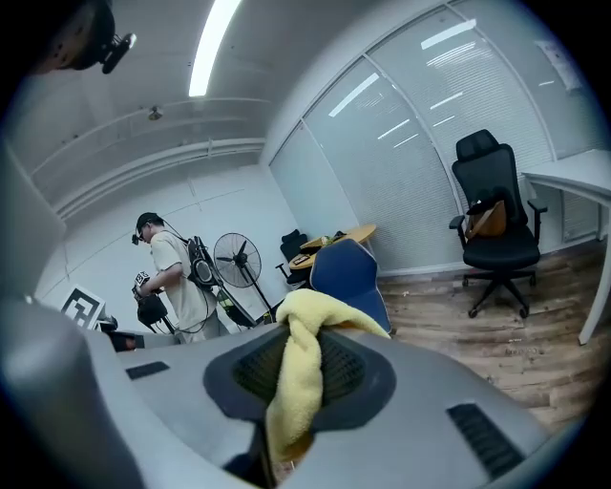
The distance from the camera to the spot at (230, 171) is 2.17m.
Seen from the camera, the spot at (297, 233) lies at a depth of 2.52m.
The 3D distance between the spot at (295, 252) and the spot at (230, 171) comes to 1.82m.
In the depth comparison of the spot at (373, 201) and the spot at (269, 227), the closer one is the spot at (373, 201).
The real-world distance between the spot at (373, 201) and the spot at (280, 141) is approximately 1.69m.
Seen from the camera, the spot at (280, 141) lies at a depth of 1.93m.
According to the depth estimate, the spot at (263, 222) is 2.37m from the camera.
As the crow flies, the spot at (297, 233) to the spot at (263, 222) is 0.61m.
